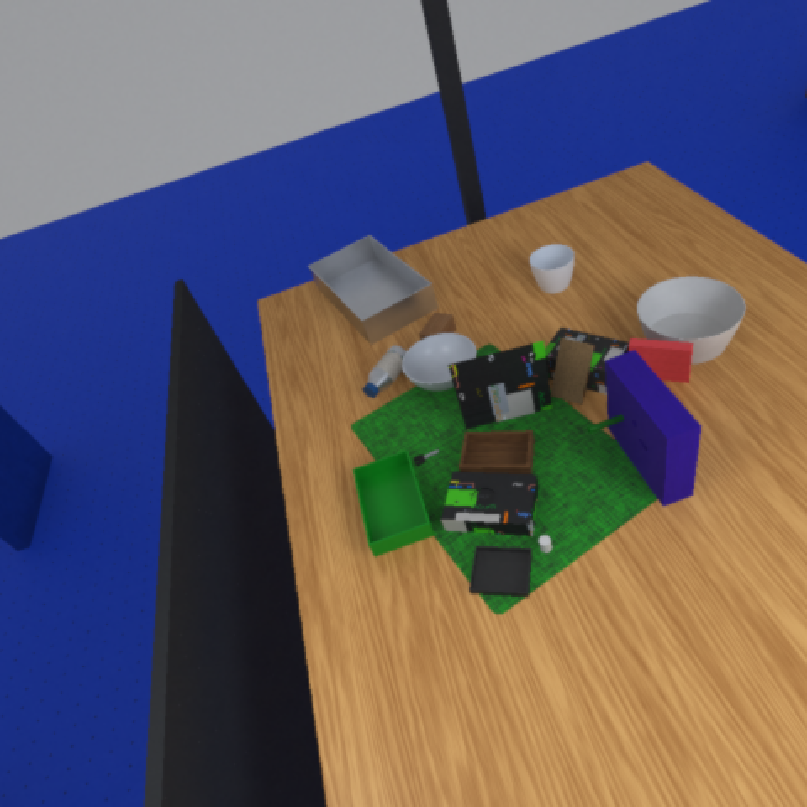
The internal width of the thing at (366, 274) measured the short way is 6.7 inches.
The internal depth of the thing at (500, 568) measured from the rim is 0.3 inches.
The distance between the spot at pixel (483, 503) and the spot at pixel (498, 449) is 5.1 inches.
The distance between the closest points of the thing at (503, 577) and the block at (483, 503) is 1.1 inches.
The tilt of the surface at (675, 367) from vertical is 0 deg.
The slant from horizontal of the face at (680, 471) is 90 deg.
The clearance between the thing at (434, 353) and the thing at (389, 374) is 0.6 inches.
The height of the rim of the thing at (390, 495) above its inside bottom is 1.2 inches.
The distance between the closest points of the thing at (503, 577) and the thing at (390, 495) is 2.9 inches.
